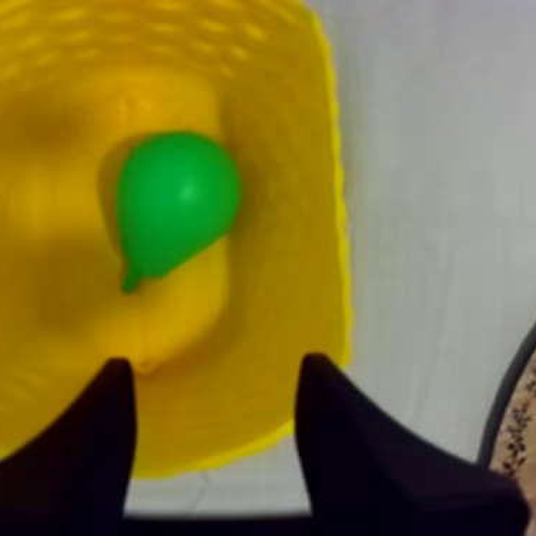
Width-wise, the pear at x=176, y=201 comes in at 65 mm.
